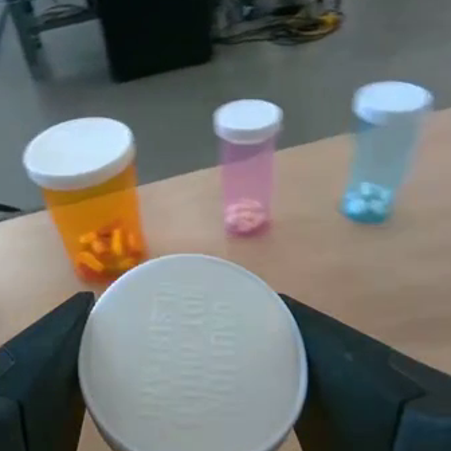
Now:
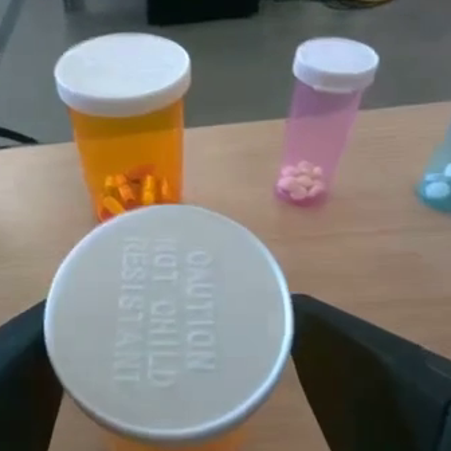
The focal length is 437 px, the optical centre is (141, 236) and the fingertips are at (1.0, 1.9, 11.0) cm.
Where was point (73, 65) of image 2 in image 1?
[38, 151]
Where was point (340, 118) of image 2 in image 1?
[262, 161]
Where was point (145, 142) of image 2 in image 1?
[108, 203]
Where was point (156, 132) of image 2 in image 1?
[116, 192]
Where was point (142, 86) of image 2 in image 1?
[96, 162]
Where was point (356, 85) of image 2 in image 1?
[266, 135]
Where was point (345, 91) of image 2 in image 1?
[259, 142]
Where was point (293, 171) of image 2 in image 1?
[237, 208]
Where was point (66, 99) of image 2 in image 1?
[36, 180]
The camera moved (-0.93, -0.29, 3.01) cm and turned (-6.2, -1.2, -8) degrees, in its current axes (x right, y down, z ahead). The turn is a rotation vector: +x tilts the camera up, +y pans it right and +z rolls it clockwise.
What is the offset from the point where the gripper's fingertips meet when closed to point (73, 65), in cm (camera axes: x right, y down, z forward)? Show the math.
Same point in image 1: (38, 151)
Lens distortion: small
Corrected for the turn = (38, 151) rotated by (6.2, 1.2, 8) degrees = (61, 88)
Parallax in y = 88 - 65 = 23 px
Pixels from centre = 88 - 236 = -148 px
Depth = (focal length * move down - pixels from centre * move ahead) / parallax = (437 * (-0.29) - (-148) * 3.01) / 23 = (-126.73 - (-445.48)) / 23 = 318.75 / 23 = 13.9 cm
Right of the camera = (x - centre x) * depth / focal length = (73 - 141) * 13.9 / 437 = -2.2 cm
Down from the camera = (y - centre y) * depth / focal length = (65 - 236) * 13.9 / 437 = -5.4 cm
Offset = (right, down, depth) - fingertips = (-2.2, -5.4, 13.9) - (1.0, 1.9, 11.0) = (-3.2, -7.3, 2.9) cm
If I closed now, would that point be between the fingertips? no
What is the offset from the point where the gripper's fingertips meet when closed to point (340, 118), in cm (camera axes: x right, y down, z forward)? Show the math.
Same point in image 1: (262, 161)
Lens distortion: small
Corrected for the turn = (262, 161) rotated by (6.2, 1.2, 8) degrees = (288, 130)
Parallax in x = 288 - 340 = -52 px
Pixels from centre = 288 - 141 = 147 px
Depth = (focal length * move right - pixels from centre * move ahead) / parallax = (437 * (-0.93) - 147 * 3.01) / (-52) = (-406.41 - 442.47) / (-52) = -848.88 / (-52) = 16.3 cm
Right of the camera = (x - centre x) * depth / focal length = (340 - 141) * 16.3 / 437 = 7.4 cm
Down from the camera = (y - centre y) * depth / focal length = (118 - 236) * 16.3 / 437 = -4.4 cm
Offset = (right, down, depth) - fingertips = (7.4, -4.4, 16.3) - (1.0, 1.9, 11.0) = (6.4, -6.3, 5.3) cm
If I closed now, would that point be between the fingertips? no
